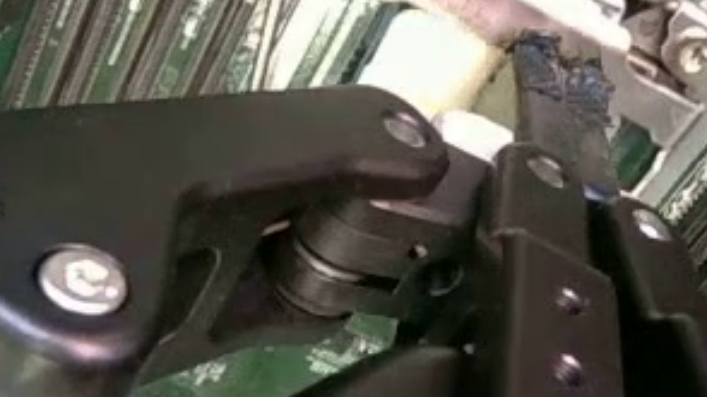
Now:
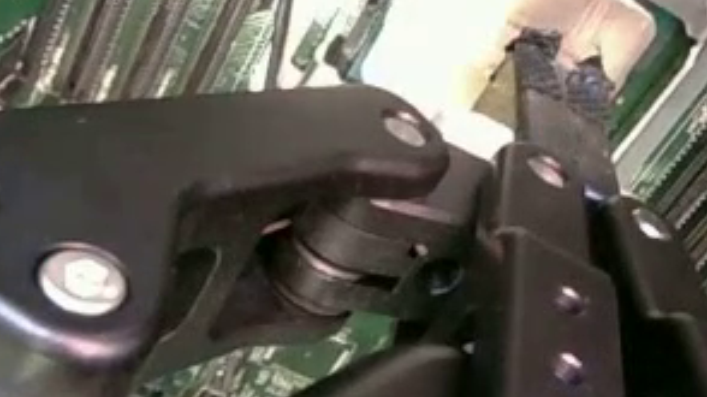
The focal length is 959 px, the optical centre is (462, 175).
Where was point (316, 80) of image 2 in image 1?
hidden
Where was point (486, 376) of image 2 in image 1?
on the gripper
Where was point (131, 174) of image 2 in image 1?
on the gripper
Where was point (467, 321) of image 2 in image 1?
on the gripper
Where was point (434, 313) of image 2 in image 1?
on the gripper
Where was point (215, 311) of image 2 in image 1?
on the gripper
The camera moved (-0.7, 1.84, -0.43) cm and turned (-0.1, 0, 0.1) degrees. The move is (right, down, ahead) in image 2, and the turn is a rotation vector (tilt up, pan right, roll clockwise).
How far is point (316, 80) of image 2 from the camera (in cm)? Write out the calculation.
Same point in image 1: hidden, so can't triangulate
Depth ≈ 17.8 cm
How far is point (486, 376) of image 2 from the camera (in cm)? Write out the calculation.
Same point in image 1: it moves with the camera, so can't triangulate
Depth ≈ 8.0 cm
